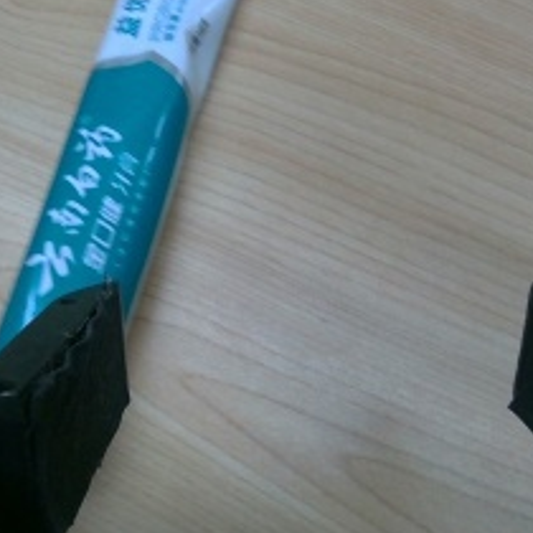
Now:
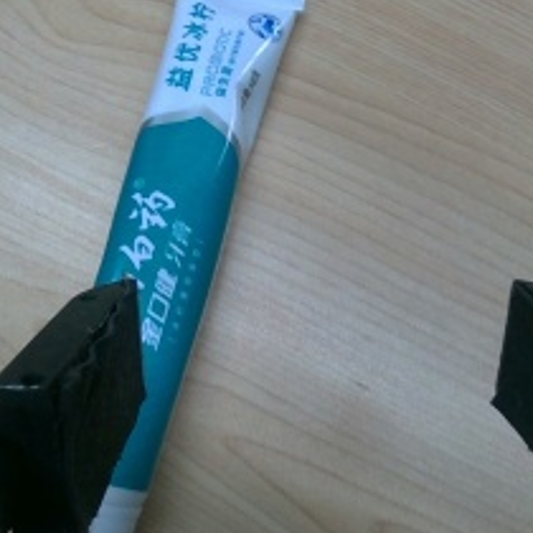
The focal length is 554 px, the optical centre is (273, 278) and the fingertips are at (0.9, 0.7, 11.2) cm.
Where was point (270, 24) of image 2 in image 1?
out of view
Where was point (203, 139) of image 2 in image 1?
[151, 80]
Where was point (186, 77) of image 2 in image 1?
[135, 25]
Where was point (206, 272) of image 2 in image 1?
[155, 203]
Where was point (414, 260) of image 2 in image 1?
[372, 195]
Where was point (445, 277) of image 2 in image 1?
[404, 210]
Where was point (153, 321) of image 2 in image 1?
[98, 245]
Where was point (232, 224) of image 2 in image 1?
[184, 165]
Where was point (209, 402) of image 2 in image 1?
[162, 339]
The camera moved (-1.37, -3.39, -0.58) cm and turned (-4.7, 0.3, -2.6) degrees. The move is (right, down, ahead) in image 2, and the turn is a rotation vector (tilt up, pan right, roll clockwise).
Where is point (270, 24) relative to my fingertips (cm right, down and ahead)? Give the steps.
Same point in image 1: out of view, so can't triangulate
Depth by eye ≈ 19.1 cm
Right of the camera = (x − centre x) × depth / focal length = (270 − 273) × 19.1 / 554 = -0.1 cm
Down from the camera = (y − centre y) × depth / focal length = (24 − 278) × 19.1 / 554 = -8.8 cm
Offset = (right, down, depth) − fingertips = (-0.1, -8.8, 19.1) − (0.9, 0.7, 11.2) = (-1.0, -9.5, 7.9) cm
Between the fingers? no
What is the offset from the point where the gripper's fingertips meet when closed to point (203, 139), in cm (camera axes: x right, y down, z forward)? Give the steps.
Same point in image 1: (151, 80)
Lens distortion: small
With the camera's turn undone = (151, 80) rotated by (4.7, -0.3, 2.6) degrees = (154, 21)
Shift in y = 21 − 139 = -118 px
Pixels from centre = 21 − 278 = -257 px
Depth = (focal length × move down − pixels from centre × move ahead) / shift = (554 × (-3.39) − (-257) × (-0.58)) / (-118) = (-1878.06 − 149.06) / (-118) = -2027.12 / (-118) = 17.2 cm
Right of the camera = (x − centre x) × depth / focal length = (203 − 273) × 17.2 / 554 = -2.2 cm
Down from the camera = (y − centre y) × depth / focal length = (139 − 278) × 17.2 / 554 = -4.3 cm
Offset = (right, down, depth) − fingertips = (-2.2, -4.3, 17.2) − (0.9, 0.7, 11.2) = (-3.1, -5.0, 6.0) cm
Between the fingers? no
